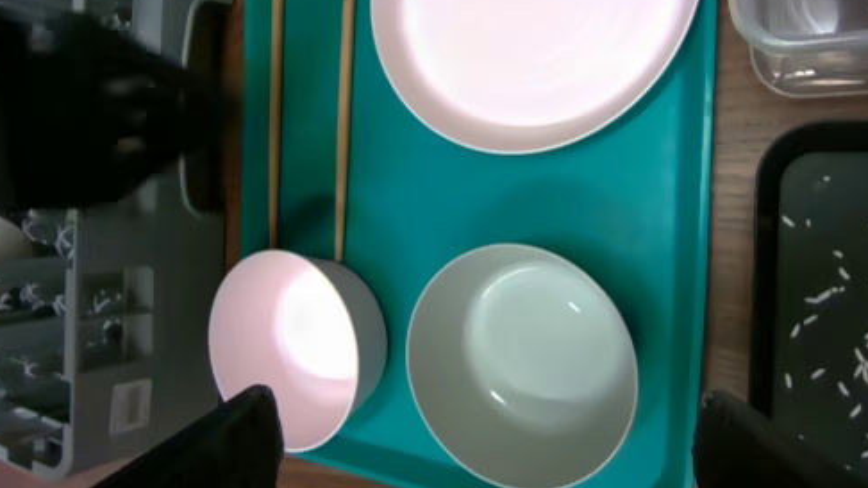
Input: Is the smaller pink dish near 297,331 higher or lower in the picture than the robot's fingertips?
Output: higher
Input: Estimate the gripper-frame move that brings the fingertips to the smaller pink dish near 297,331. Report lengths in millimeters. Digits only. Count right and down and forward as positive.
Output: [-125, 163, 242]
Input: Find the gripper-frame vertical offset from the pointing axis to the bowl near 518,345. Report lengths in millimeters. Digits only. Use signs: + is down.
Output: 133
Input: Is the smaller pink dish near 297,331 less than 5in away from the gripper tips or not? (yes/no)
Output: no
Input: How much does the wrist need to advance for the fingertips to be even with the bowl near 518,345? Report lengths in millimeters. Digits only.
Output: 189
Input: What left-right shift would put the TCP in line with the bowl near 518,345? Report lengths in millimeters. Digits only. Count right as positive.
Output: 18
